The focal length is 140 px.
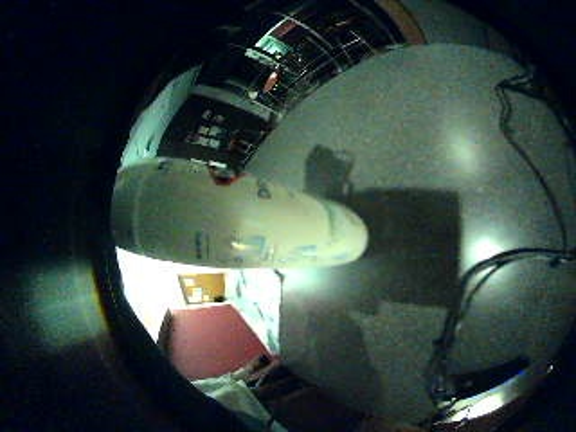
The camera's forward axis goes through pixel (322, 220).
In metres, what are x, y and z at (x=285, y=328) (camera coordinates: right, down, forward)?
(-0.072, 0.212, 0.216)

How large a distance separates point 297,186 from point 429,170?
7.07 inches

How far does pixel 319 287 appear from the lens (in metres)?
0.168

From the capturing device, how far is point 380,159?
12.5 cm

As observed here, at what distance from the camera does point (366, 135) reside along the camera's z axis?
13.7cm

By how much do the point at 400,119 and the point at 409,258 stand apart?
0.140 m

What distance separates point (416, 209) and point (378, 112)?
0.123m

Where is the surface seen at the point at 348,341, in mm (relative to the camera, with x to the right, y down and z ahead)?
(32, 149, 129)

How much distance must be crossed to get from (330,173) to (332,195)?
0.030 metres

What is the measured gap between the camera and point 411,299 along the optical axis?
0.094m

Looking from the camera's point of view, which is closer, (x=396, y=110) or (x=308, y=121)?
(x=396, y=110)

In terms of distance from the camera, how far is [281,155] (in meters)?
0.268

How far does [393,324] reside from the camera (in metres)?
0.099

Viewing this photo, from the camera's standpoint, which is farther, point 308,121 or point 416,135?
point 308,121

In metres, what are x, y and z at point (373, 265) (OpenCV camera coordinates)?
(0.050, 0.043, 0.124)

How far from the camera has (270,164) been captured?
30.1cm

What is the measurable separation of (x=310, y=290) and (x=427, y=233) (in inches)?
6.28

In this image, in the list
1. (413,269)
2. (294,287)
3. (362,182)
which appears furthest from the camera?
(294,287)

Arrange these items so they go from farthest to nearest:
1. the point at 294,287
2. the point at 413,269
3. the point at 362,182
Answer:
the point at 294,287
the point at 362,182
the point at 413,269

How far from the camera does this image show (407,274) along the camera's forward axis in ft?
0.331

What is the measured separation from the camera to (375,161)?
130mm

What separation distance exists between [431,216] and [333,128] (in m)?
0.170
